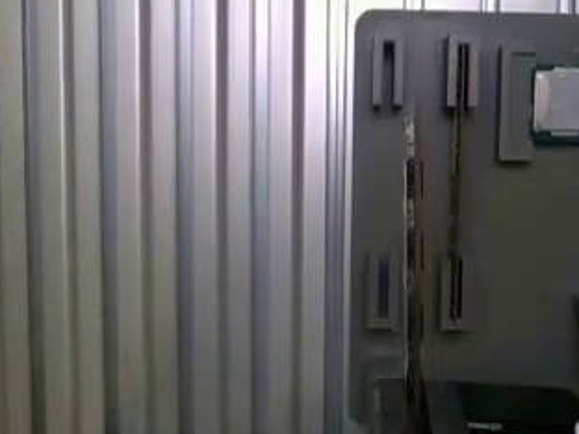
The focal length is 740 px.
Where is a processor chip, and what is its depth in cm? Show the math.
Location: (566, 93)
Opposite edges: (566, 67), (566, 140)
Apparent size = 140 - 67 = 73 px
Real size ≈ 3.5 cm
Distance = focal length × real size / apparent size = 740 × 3.5 / 73 = 35.5 cm
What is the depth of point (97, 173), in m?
0.381
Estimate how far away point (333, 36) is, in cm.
37.6
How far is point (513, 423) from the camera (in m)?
0.311
